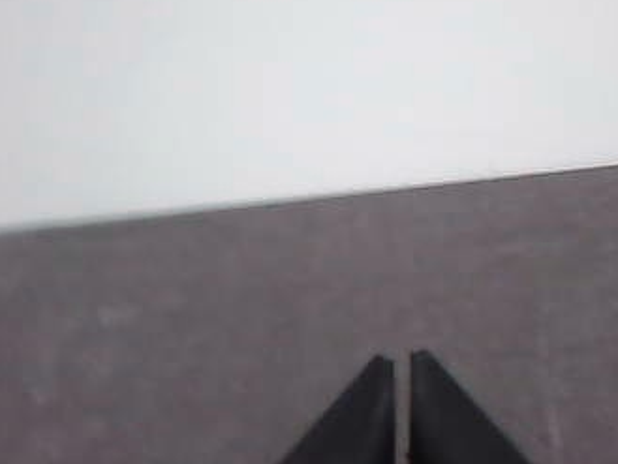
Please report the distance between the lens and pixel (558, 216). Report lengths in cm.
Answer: 64.8 cm.
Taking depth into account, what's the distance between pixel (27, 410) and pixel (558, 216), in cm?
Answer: 39.6 cm.
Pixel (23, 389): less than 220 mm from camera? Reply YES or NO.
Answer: NO.
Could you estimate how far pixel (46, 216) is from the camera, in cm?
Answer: 76.5 cm.
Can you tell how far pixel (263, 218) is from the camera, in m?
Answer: 0.723 m.
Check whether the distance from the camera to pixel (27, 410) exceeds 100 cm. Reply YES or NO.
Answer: NO.
